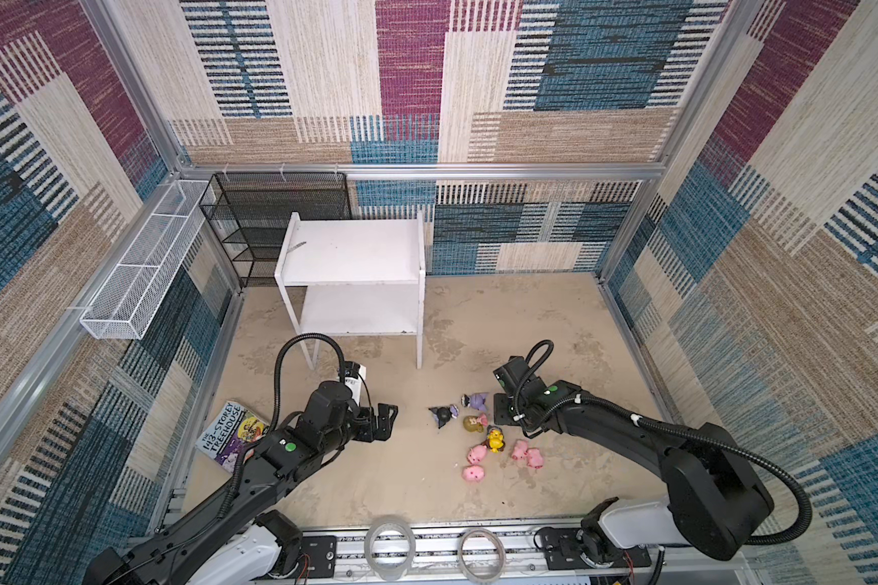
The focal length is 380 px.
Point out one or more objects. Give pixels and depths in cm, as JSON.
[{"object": "white wire mesh basket", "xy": [136, 282], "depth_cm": 75.5}, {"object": "olive green figure toy", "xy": [471, 422], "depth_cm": 89.4}, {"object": "black wire mesh rack", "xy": [250, 218], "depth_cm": 109.7}, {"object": "black purple bat toy", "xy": [442, 414], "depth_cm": 91.7}, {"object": "white two-tier shelf", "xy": [379, 280], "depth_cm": 76.5}]
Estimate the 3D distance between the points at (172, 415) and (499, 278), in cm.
98.6
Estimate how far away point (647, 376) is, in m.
1.058
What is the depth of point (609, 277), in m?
1.254
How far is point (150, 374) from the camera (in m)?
0.851
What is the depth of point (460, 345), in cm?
107.1
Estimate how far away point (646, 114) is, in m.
0.885
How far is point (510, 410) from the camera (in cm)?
78.1
